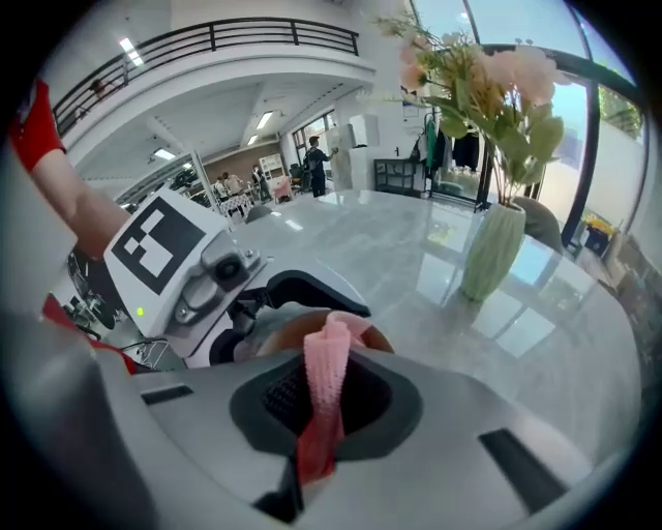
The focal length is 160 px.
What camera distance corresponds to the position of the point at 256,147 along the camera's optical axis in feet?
16.956

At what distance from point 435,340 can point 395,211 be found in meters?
0.435

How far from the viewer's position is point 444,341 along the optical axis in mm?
174

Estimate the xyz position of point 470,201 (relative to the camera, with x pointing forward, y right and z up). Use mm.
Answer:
(2215, 2532, 1205)

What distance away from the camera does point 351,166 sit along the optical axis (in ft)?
11.125

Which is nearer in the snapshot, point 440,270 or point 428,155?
point 440,270

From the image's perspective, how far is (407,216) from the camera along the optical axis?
0.456 m

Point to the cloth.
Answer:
(332, 356)

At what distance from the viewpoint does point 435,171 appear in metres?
2.196

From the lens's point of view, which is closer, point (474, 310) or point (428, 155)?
point (474, 310)

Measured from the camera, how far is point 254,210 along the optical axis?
2.129m

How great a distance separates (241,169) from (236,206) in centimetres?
275.4

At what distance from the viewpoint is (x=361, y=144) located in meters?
2.933

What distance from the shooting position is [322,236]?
0.434m

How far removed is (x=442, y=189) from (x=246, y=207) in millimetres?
5627

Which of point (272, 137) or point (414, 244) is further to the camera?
point (272, 137)

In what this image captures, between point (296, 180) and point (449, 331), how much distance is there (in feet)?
22.246

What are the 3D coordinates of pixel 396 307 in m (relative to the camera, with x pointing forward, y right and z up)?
(0.229, 0.098, -0.066)
